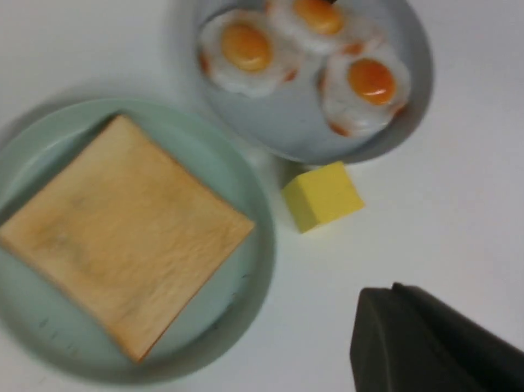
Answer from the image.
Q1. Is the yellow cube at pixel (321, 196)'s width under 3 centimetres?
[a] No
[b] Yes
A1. [a]

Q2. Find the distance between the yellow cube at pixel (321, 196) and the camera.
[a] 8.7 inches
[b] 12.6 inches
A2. [b]

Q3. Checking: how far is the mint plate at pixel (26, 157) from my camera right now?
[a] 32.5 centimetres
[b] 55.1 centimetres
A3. [a]

